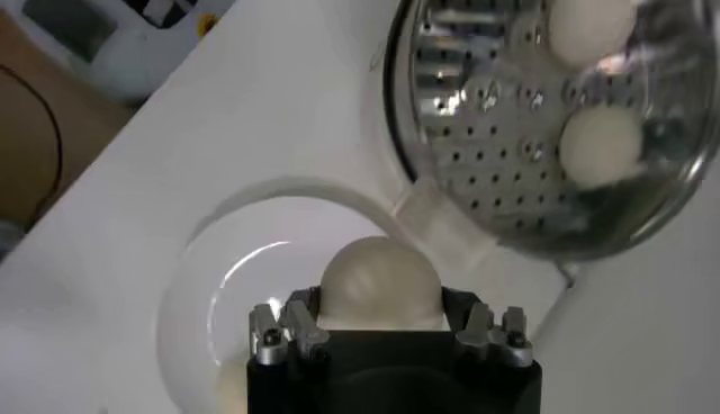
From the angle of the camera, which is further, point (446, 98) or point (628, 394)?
point (628, 394)

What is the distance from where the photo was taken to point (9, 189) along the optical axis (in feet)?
3.304

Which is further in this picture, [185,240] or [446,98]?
[185,240]

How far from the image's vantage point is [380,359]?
148mm

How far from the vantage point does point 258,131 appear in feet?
1.460

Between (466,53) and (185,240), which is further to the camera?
(185,240)

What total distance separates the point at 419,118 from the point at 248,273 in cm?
28.2

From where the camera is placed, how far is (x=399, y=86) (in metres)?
0.307

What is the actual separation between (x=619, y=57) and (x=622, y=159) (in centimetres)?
11.1

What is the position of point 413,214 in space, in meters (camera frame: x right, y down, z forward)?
(0.039, 0.005, 0.295)

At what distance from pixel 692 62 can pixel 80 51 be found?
3.630 ft

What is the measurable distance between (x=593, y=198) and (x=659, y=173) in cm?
5.8

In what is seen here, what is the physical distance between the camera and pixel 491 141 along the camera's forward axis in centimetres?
35.2

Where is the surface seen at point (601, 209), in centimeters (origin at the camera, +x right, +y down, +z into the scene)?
(23.9, 0.1, 36.8)

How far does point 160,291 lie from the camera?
1.413 feet

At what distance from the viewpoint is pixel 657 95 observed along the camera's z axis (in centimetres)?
36.7

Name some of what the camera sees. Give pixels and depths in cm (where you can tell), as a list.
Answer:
- steamer tray [529, 125]: 35.8 cm
- plate [237, 281]: 44.5 cm
- bun [377, 285]

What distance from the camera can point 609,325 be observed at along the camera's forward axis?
468mm
